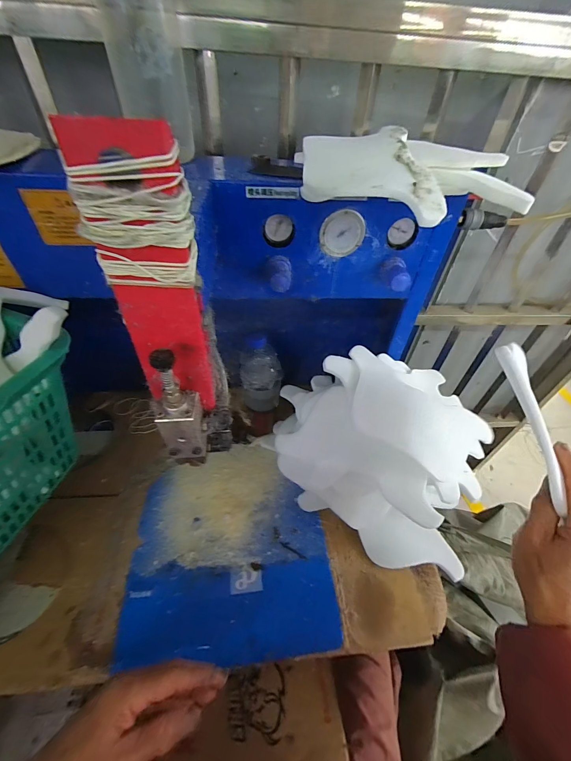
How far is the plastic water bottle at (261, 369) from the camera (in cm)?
65.5
